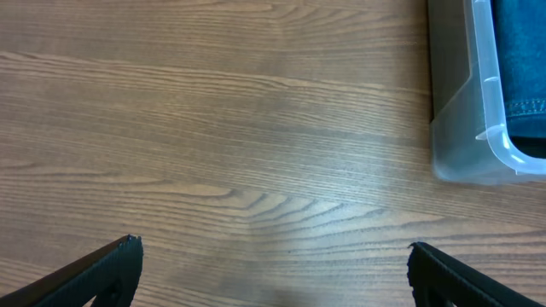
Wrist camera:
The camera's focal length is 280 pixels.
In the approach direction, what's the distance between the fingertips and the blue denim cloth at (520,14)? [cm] 19.5 centimeters.
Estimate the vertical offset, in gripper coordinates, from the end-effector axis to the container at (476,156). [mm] Down by 39 millimeters.
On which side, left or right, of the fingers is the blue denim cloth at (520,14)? Right.
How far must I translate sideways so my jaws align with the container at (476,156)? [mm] Right by 184 millimeters.
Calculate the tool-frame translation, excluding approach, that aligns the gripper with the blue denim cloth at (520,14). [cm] Right by 21.3 centimeters and up by 7.6 centimeters.
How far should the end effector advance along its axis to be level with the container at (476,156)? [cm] 15.2 centimeters.
